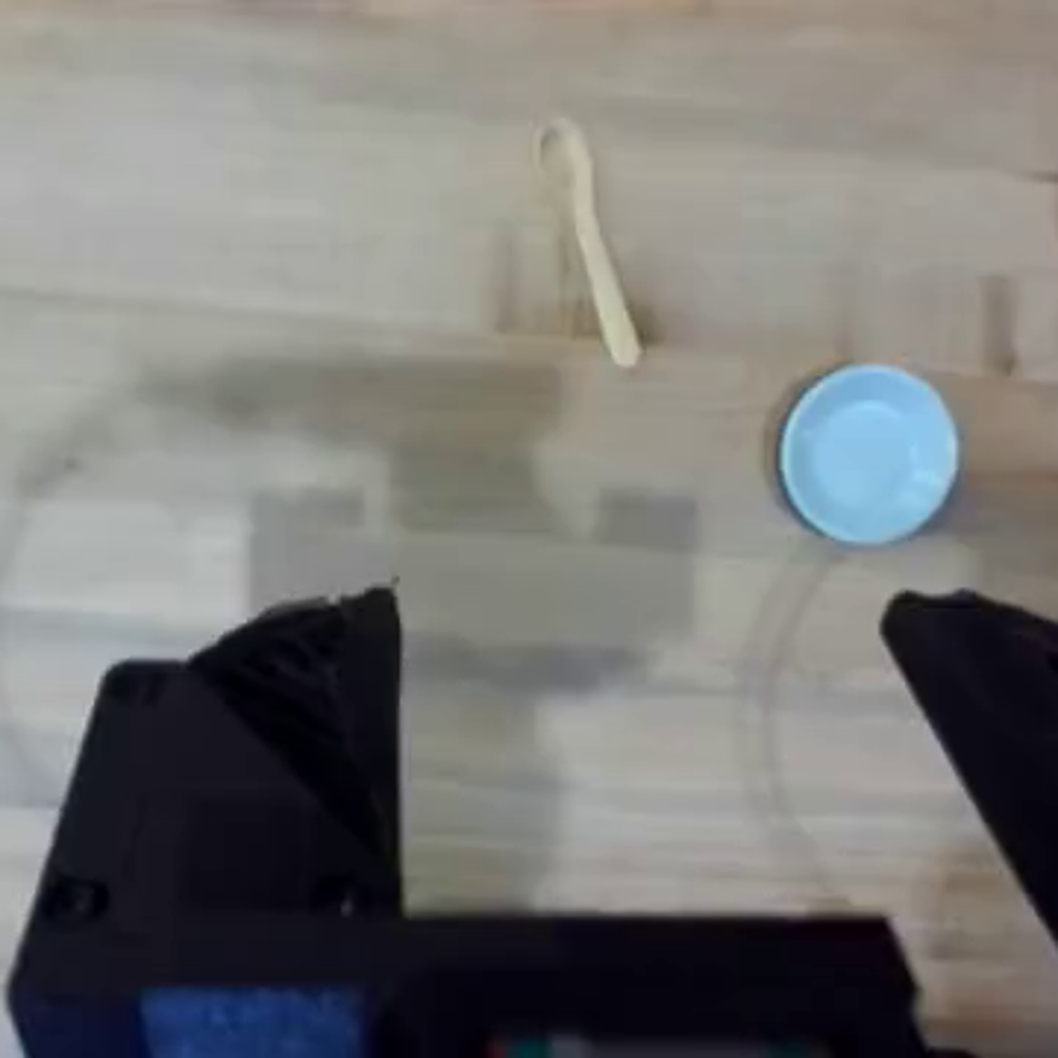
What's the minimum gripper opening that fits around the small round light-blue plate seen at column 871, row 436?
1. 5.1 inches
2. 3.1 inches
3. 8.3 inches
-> 2
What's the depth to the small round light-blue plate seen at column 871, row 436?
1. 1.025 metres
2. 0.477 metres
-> 2
